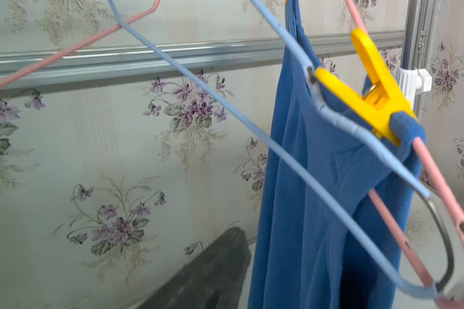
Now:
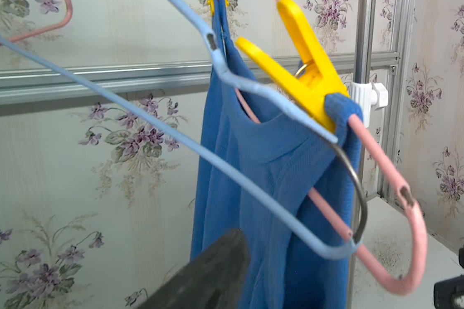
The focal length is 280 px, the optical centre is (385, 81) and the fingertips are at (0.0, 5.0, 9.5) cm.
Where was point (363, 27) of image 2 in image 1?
[414, 17]
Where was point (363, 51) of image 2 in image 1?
[412, 40]
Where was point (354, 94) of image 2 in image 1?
[402, 80]
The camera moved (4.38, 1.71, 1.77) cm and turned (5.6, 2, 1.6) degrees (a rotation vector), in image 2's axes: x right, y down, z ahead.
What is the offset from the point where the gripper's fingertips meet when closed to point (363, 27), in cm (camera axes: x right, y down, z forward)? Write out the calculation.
In image 1: (414, 17)
Lens distortion: small
Without the rotation = (414, 17) rotated by (-5.6, -2, -1.6) degrees = (402, 45)
Parallax in x = 402 − 363 = 39 px
Pixels from centre = 402 − 385 = 17 px
Depth = (focal length × move right − pixels from centre × move ahead) / parallax = (280 × 4.38 − 17 × 1.77) / 39 = (1226.4 − 30.09) / 39 = 1196.31 / 39 = 30.7 cm
Right of the camera ≈ -2.4 cm
Down from the camera ≈ -5.5 cm
From the fingertips = (right, down, depth) − fingertips = (-2.4, -5.5, 30.7) − (0.0, 5.0, 9.5) = (-2.4, -10.5, 21.2) cm
Is that point where the fingertips would close? no
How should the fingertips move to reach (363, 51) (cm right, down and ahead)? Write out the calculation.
In image 1: (412, 40)
Lens distortion: small
Without the rotation = (412, 40) rotated by (-5.6, -2, -1.6) degrees = (401, 67)
Parallax in x = 401 − 363 = 38 px
Pixels from centre = 401 − 385 = 16 px
Depth = (focal length × move right − pixels from centre × move ahead) / parallax = (280 × 4.38 − 16 × 1.77) / 38 = (1226.4 − 28.32) / 38 = 1198.08 / 38 = 31.5 cm
Right of the camera ≈ -2.5 cm
Down from the camera ≈ -3.2 cm
From the fingertips = (right, down, depth) − fingertips = (-2.5, -3.2, 31.5) − (0.0, 5.0, 9.5) = (-2.5, -8.2, 22.0) cm
Is that point where the fingertips would close? no
